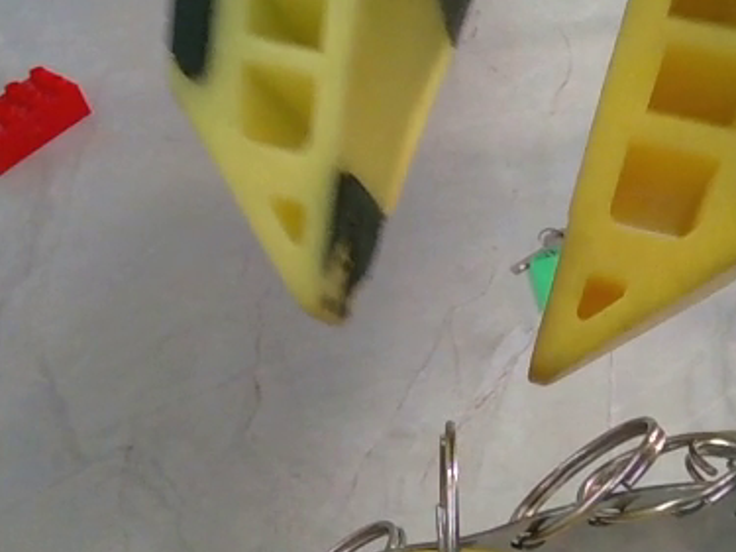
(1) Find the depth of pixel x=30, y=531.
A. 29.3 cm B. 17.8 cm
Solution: A. 29.3 cm
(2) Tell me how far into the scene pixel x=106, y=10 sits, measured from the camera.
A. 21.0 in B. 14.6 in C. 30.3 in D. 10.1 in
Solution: A. 21.0 in
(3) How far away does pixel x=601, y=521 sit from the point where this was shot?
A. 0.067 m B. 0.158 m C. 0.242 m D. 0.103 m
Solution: D. 0.103 m
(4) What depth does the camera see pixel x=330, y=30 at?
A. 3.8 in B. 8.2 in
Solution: A. 3.8 in
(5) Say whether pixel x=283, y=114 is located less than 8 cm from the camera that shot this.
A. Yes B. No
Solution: B. No
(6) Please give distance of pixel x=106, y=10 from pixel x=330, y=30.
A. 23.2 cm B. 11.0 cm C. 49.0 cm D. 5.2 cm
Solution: C. 49.0 cm
